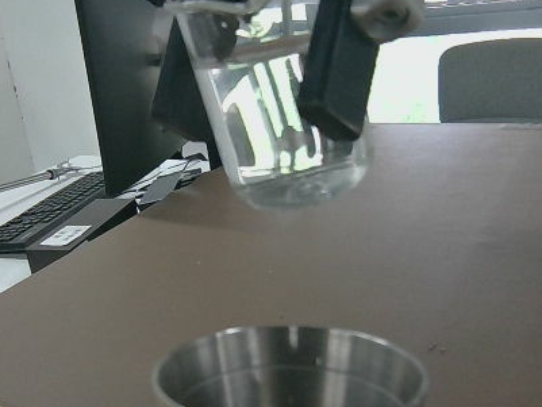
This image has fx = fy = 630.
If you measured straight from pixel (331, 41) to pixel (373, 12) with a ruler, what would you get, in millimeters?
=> 11mm
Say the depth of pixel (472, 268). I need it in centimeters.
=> 67.8cm
